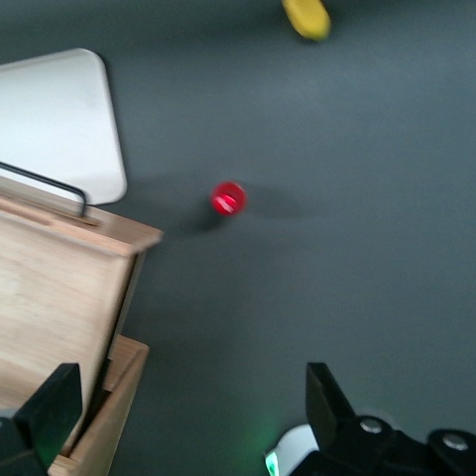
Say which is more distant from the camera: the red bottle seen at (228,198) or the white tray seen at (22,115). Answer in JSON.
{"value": "white tray"}
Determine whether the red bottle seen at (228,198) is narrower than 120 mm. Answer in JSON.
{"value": true}
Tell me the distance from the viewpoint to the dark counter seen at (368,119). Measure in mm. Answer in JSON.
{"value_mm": 649}
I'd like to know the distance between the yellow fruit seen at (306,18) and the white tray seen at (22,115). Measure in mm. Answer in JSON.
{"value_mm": 522}
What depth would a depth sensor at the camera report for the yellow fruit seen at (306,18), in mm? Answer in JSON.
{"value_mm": 597}
